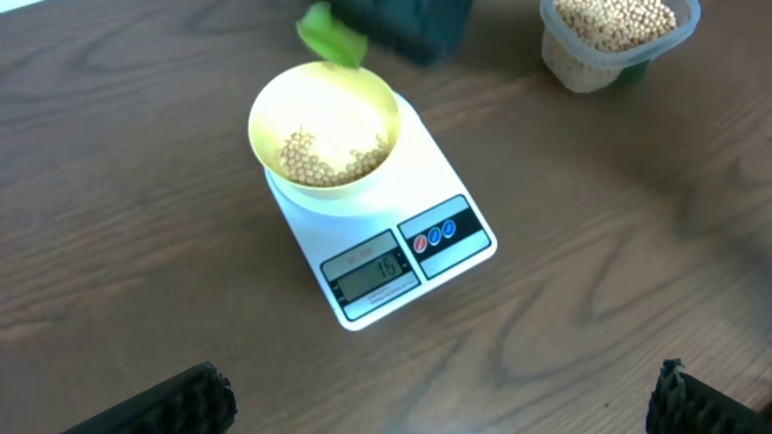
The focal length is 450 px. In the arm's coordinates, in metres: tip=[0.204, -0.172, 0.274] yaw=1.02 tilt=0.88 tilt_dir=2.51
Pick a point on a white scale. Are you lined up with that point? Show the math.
White scale: at (391, 239)
Where the gripper would land if it went straight down: (409, 425)
Error right in the picture ≈ -0.021 m
Error up in the picture ≈ 0.145 m
Picture right, in the arm's axes = (cos(yaw), sin(yaw)) = (cos(1.02), sin(1.02)) = (0.523, 0.852)
Picture up, in the arm's axes = (-sin(yaw), cos(yaw)) = (-0.852, 0.523)
Move = error right × picture right + error up × picture up = -0.021 × (0.523, 0.852) + 0.145 × (-0.852, 0.523) = (-0.135, 0.058) m
New position = tip + move = (0.204, -0.172) + (-0.135, 0.058) = (0.069, -0.114) m
Length of the move = √((-0.135)² + 0.058²) = 0.147 m
Lined up (within 0.02 m)? 0.147 ≥ 0.02, so no
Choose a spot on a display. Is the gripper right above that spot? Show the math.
Display: at (381, 270)
Where the gripper would land if it went straight down: (409, 425)
Error right in the picture ≈ -0.027 m
Error up in the picture ≈ 0.119 m
Picture right, in the arm's axes = (cos(yaw), sin(yaw)) = (cos(1.02), sin(1.02)) = (0.523, 0.852)
Picture up, in the arm's axes = (-sin(yaw), cos(yaw)) = (-0.852, 0.523)
Move = error right × picture right + error up × picture up = -0.027 × (0.523, 0.852) + 0.119 × (-0.852, 0.523) = (-0.116, 0.039) m
New position = tip + move = (0.204, -0.172) + (-0.116, 0.039) = (0.088, -0.133) m
Length of the move = √((-0.116)² + 0.039²) = 0.122 m
Lined up (within 0.02 m)? 0.122 ≥ 0.02, so no
